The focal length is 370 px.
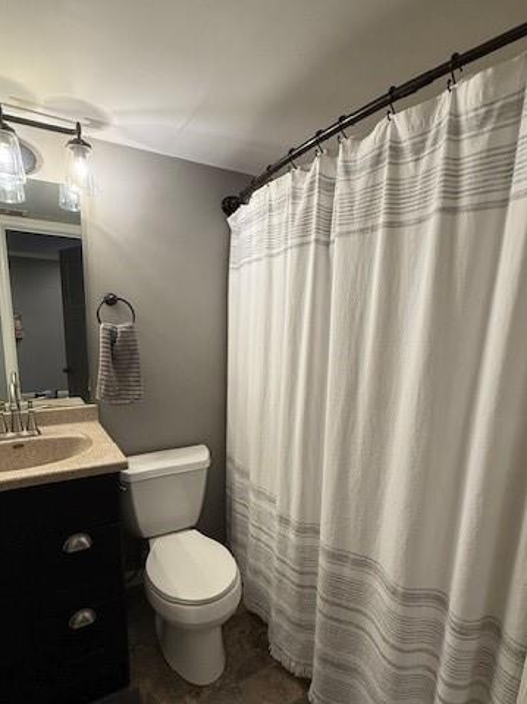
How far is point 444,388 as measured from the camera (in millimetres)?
1006

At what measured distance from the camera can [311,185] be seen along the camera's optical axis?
4.53 feet

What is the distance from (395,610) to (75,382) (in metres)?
1.54

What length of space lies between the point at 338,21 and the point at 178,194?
0.97m

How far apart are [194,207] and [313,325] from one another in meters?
0.97

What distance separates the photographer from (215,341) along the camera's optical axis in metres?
2.01

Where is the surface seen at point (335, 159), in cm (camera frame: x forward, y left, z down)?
(135, -23, -63)

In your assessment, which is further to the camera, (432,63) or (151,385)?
(151,385)

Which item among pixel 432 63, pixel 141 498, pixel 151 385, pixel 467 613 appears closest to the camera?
pixel 467 613

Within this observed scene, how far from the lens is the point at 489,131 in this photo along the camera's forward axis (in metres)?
0.97

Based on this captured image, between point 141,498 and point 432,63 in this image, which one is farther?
point 141,498

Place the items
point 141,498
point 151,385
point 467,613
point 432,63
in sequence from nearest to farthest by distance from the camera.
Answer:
point 467,613 < point 432,63 < point 141,498 < point 151,385

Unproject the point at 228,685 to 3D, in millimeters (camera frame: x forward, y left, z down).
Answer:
(1326, 143, 1355)

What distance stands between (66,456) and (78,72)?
1.35m

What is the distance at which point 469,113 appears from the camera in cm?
99

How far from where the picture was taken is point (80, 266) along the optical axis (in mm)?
1647

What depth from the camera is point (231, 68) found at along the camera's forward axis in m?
1.28

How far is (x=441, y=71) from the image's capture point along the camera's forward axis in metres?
1.03

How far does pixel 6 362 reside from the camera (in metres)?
1.50

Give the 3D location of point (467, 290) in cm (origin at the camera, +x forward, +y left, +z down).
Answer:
(98, -49, -14)

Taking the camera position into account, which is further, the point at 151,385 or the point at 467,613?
the point at 151,385

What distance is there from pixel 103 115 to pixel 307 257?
98 cm

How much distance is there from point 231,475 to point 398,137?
159cm
